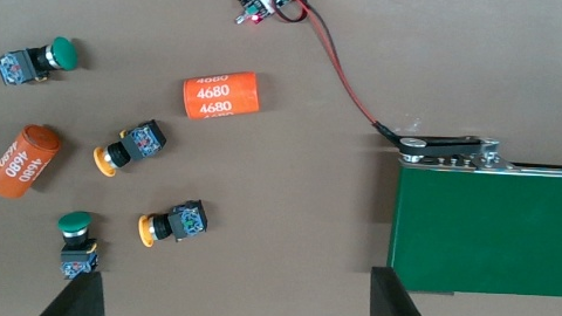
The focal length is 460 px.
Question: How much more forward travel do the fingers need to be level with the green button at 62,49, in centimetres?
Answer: 35.0 cm

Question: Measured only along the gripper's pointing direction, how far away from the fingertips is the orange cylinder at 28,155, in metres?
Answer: 0.348 m

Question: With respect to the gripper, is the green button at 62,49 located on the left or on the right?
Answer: left

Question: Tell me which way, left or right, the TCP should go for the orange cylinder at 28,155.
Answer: left

